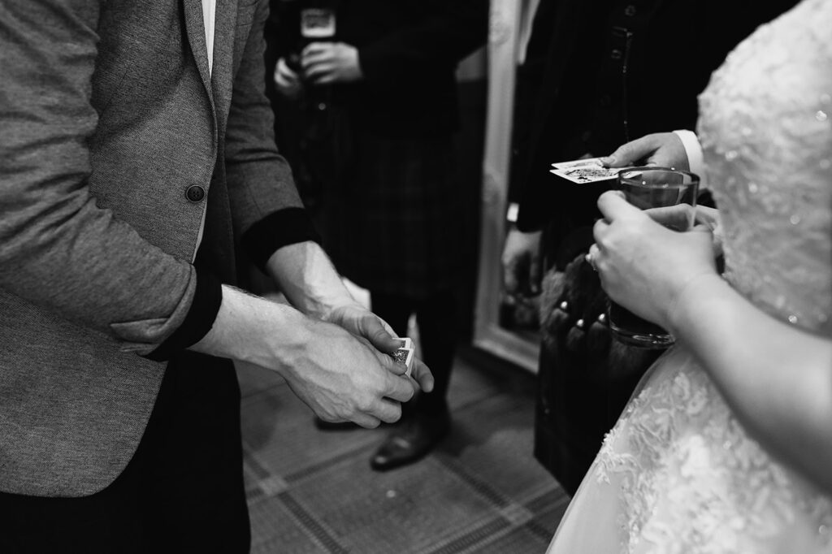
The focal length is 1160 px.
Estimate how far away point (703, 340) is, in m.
0.919
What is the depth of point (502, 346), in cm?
244.2
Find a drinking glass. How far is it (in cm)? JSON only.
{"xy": [670, 214], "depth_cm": 101.9}
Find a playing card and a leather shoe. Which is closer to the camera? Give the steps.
Playing card: at (584, 170), depth: about 115.2 cm
Leather shoe: at (411, 441), depth: about 211.1 cm
Depths: 115.2 < 211.1
Closer to the camera: playing card
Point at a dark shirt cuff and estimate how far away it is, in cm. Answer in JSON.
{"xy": [194, 318], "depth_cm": 107.1}
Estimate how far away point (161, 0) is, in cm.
106.7
